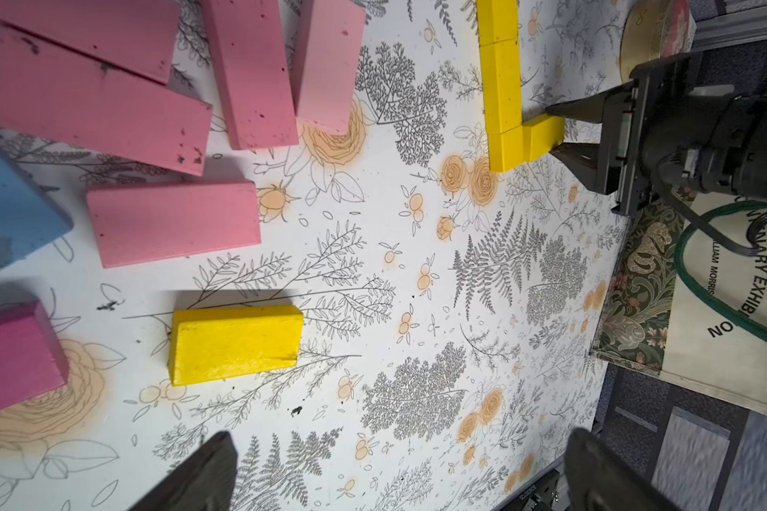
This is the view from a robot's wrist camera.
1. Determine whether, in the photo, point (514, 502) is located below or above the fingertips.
below
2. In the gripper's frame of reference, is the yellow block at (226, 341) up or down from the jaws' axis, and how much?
2 centimetres down
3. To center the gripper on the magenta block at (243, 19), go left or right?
left
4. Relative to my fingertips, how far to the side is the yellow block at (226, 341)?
8 centimetres to the left
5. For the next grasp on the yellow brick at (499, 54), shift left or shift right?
right
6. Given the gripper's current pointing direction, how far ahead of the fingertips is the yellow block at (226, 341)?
around 7 centimetres
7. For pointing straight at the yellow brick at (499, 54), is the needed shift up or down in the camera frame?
up
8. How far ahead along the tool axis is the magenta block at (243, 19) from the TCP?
around 11 centimetres
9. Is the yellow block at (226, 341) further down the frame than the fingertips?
no
